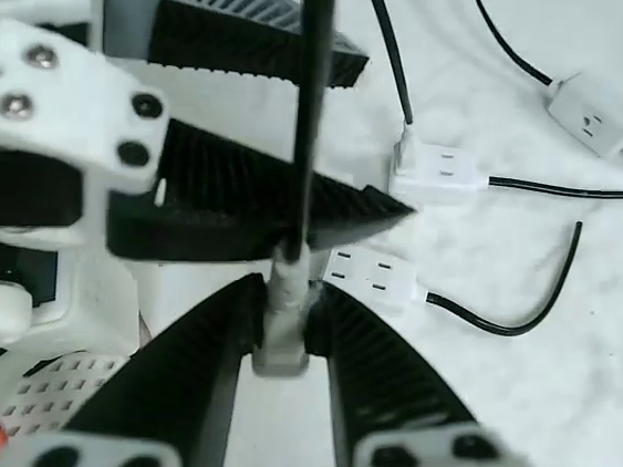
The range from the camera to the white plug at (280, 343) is 12.8cm.
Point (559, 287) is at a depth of 27.0cm.
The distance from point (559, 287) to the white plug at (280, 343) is 20.1cm.
